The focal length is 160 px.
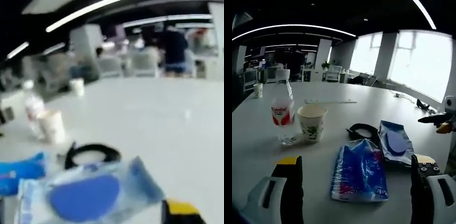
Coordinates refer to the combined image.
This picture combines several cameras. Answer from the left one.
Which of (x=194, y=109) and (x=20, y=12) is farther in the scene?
(x=20, y=12)

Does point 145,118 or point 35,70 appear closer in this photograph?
point 145,118

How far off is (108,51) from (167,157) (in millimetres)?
3382

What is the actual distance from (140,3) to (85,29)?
2.044 m

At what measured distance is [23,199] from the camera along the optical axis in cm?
18.3

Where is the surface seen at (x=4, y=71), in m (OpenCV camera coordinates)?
(-3.191, -1.382, 3.851)

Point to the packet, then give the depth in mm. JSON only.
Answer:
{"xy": [17, 172], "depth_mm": 261}

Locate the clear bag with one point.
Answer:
(87, 199)

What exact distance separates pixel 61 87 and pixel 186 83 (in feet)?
12.289

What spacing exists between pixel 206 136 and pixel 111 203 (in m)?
0.280

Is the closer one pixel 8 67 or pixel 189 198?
pixel 189 198

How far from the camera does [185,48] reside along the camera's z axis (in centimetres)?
229.5

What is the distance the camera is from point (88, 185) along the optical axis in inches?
8.69

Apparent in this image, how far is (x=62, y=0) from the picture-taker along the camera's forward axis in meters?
2.720

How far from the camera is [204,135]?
0.332 meters

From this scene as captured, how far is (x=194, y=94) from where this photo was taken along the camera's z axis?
615mm

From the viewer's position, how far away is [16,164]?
26.4cm

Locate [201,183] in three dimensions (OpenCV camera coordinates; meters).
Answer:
(0.153, 0.107, 0.206)

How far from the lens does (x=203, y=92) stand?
636mm
